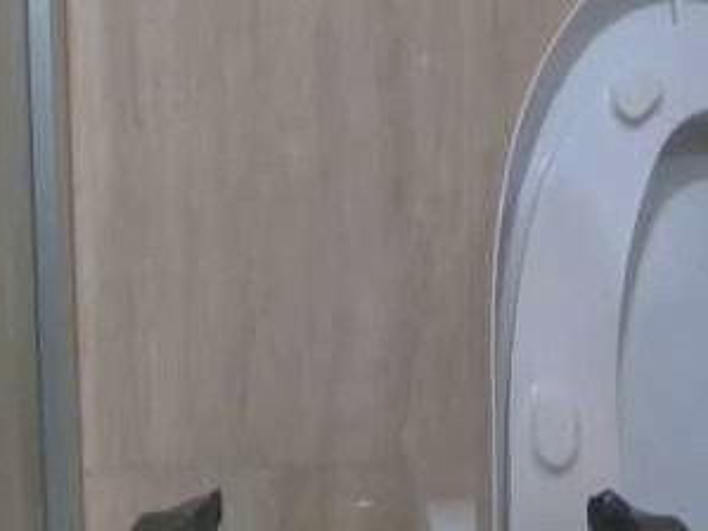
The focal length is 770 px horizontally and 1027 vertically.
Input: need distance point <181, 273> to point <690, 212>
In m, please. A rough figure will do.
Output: 0.55
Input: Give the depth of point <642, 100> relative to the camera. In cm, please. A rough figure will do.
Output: 61
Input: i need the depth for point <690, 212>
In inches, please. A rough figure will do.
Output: 25
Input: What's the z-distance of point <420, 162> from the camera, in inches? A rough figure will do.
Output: 35
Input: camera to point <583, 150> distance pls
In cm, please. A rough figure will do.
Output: 61
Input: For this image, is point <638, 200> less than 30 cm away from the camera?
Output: No.
